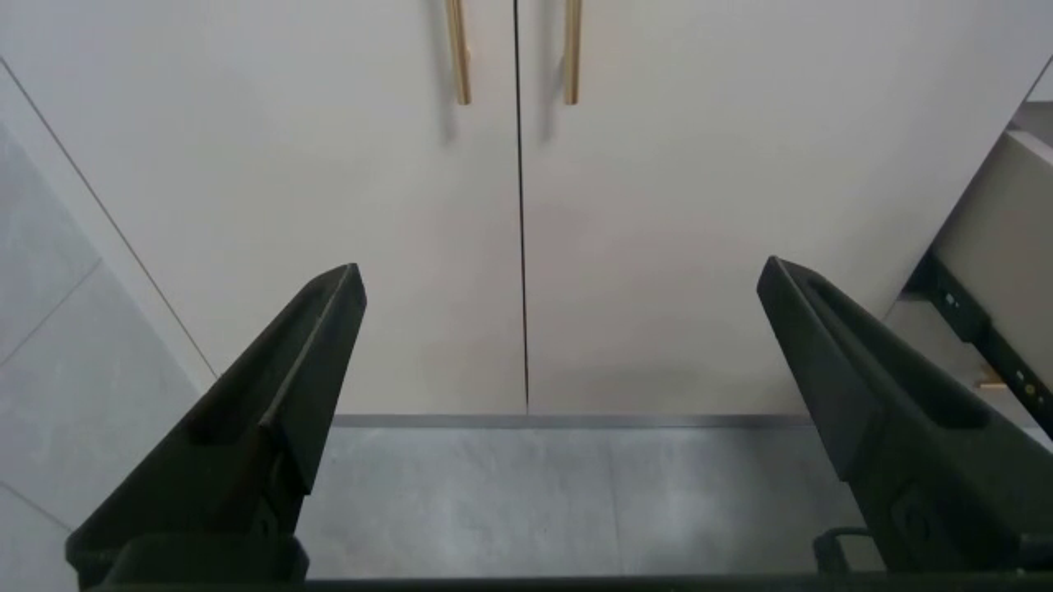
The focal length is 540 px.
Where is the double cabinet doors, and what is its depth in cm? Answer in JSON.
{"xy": [527, 214], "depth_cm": 43.3}
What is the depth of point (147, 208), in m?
0.429
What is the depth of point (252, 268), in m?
0.470
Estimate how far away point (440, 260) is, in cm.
46.4
